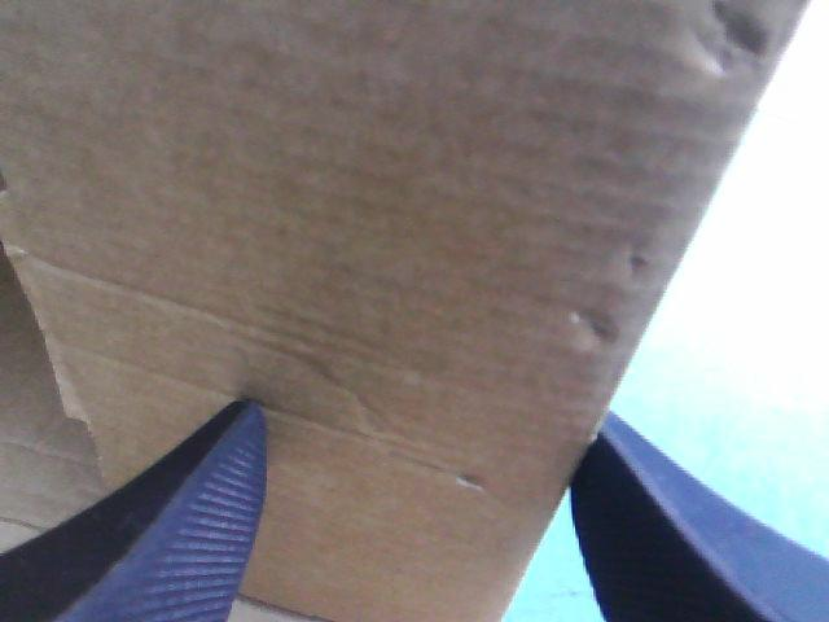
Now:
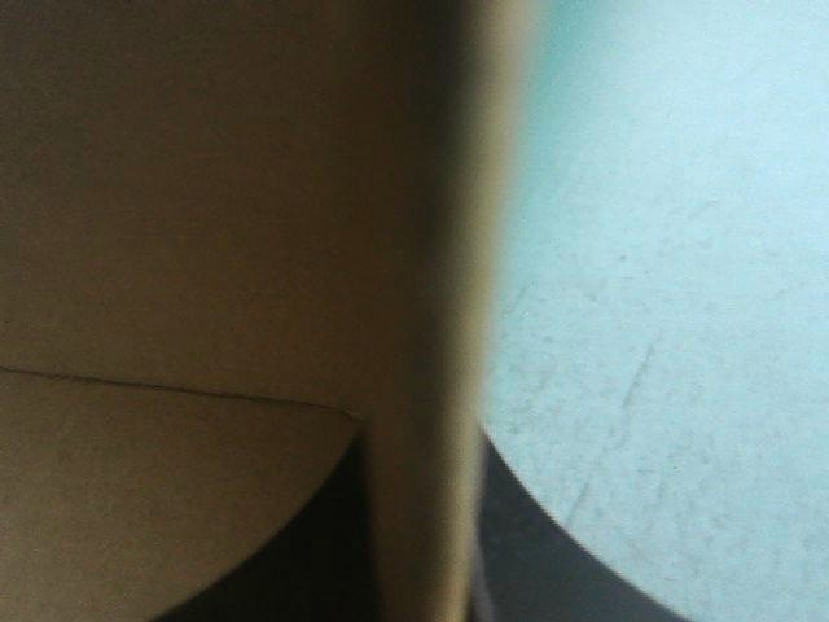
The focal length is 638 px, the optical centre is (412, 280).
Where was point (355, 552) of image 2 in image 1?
on the gripper
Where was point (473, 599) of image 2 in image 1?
on the gripper
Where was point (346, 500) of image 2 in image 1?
on the gripper
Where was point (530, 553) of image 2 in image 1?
on the gripper
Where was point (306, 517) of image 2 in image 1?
on the gripper
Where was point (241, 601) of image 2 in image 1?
on the gripper
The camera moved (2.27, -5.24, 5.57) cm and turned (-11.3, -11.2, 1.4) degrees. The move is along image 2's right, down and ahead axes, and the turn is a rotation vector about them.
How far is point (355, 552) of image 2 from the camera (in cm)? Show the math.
Match in image 1: it moves with the camera, so can't triangulate
Depth by eye ≈ 7.3 cm
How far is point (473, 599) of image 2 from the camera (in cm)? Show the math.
Match in image 1: it moves with the camera, so can't triangulate
Depth by eye ≈ 6.4 cm
